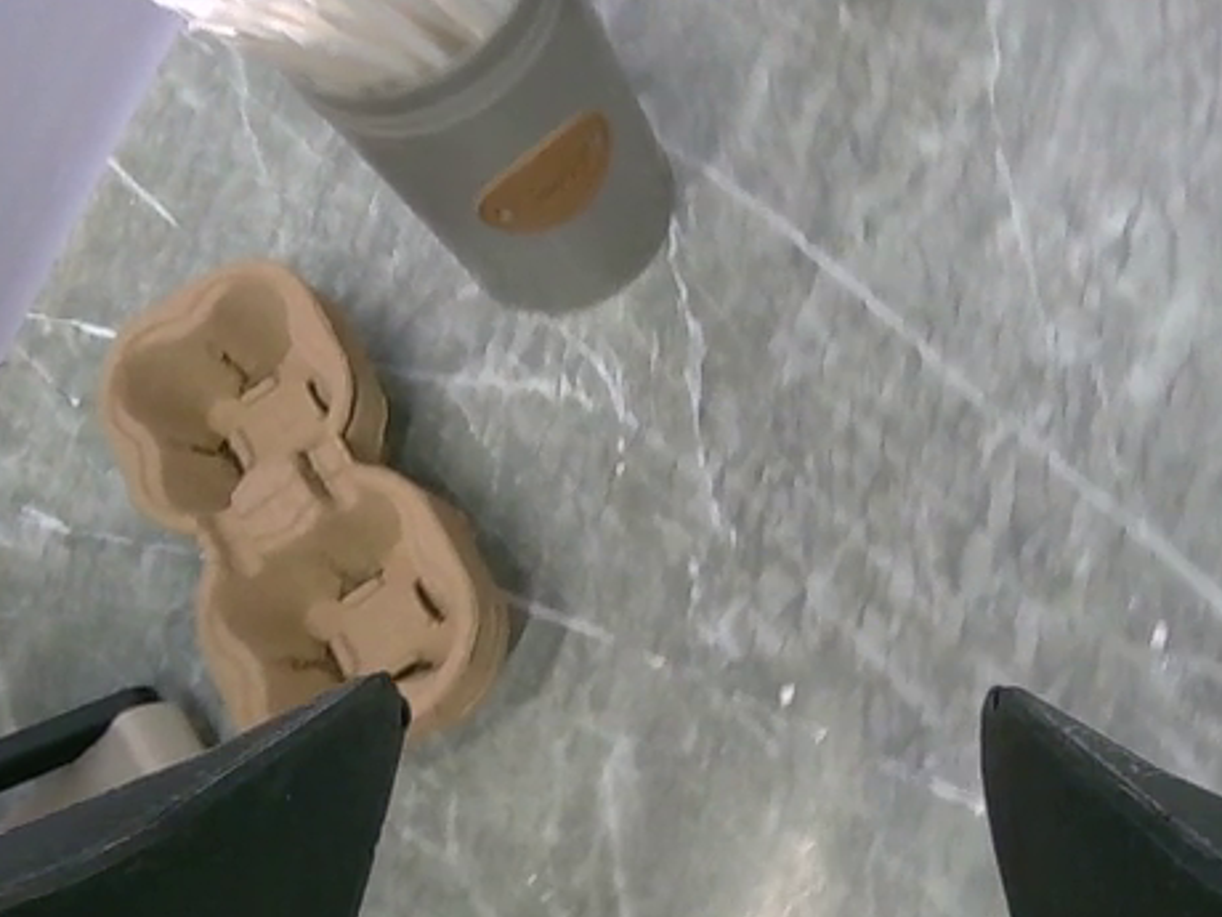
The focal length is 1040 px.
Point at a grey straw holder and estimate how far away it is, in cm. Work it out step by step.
Pixel: (527, 152)
Opposite edges: (417, 214), (620, 68)
Size in the image = √((620 - 417)² + (214 - 68)²) = 250 px
Actual size ≈ 9.4 cm
Distance from the camera = focal length · actual size / size in the image = 1040 · 9.4 / 250 = 39.1 cm
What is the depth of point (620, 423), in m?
0.453
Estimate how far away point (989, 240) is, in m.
0.433
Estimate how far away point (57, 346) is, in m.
0.530
